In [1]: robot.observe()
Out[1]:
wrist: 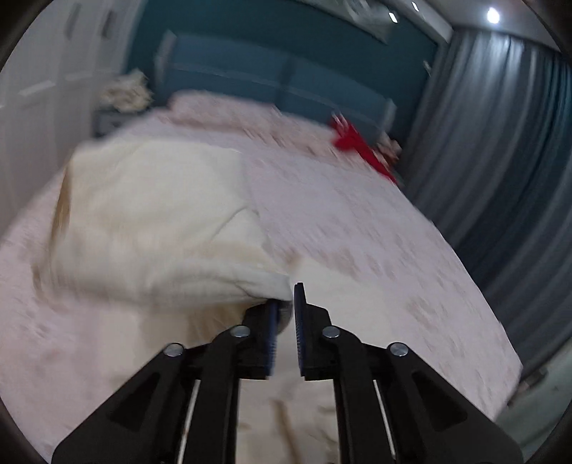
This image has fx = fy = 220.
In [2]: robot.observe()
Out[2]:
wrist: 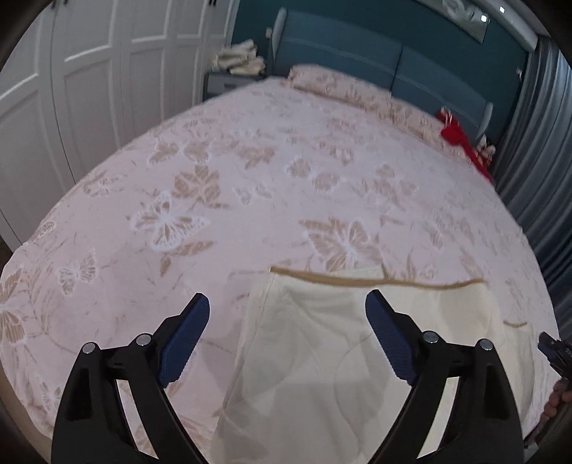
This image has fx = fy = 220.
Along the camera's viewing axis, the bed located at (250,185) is 385 millimeters out.
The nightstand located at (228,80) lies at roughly 1363 millimeters from the camera.
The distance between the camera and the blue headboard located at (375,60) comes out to 1163 millimeters.
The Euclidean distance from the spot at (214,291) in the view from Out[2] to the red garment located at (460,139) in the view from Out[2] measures 1694 millimeters.
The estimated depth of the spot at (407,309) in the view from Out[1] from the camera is 495 millimeters.
